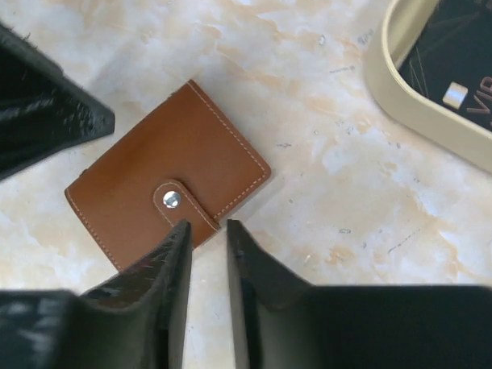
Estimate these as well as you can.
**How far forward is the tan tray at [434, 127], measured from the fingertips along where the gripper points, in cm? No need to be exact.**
5

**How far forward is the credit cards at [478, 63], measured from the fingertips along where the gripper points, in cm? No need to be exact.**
7

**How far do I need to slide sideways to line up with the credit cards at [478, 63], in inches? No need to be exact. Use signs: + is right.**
5

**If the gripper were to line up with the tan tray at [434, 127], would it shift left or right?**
right

